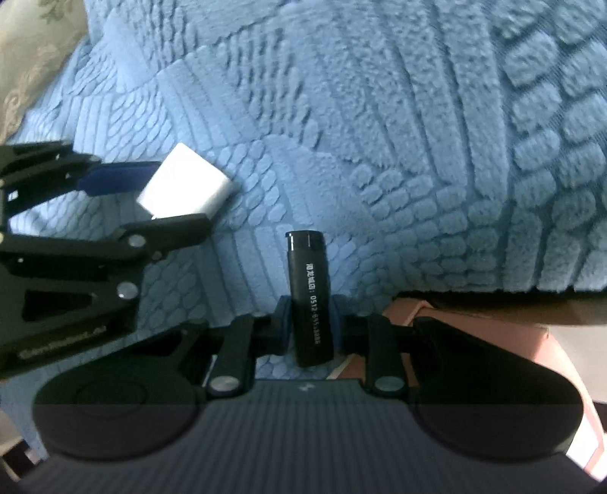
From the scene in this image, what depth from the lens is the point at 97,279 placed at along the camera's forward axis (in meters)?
0.069

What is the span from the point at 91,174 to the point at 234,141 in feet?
0.252

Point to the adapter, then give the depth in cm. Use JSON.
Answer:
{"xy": [186, 186], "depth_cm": 12.3}

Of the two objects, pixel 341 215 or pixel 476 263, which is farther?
pixel 341 215

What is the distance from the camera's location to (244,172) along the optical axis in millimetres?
145

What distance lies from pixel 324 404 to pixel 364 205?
87 millimetres

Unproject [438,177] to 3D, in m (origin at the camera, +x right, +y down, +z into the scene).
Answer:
(0.041, -0.017, 0.081)

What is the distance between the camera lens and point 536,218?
0.199 ft

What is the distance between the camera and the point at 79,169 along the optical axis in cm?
9.2

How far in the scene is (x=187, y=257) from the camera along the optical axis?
0.141m

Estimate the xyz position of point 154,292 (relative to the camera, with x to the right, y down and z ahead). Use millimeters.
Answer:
(-87, 34, 137)

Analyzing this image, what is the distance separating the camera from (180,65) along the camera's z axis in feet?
0.386

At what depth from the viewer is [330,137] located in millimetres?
104

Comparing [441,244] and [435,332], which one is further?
[441,244]

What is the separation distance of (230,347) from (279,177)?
0.314 feet

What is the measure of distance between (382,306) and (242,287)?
0.078 m

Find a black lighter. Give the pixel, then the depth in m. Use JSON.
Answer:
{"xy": [309, 296], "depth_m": 0.116}

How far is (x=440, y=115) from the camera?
6.4 cm

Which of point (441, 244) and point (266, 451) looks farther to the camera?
point (441, 244)
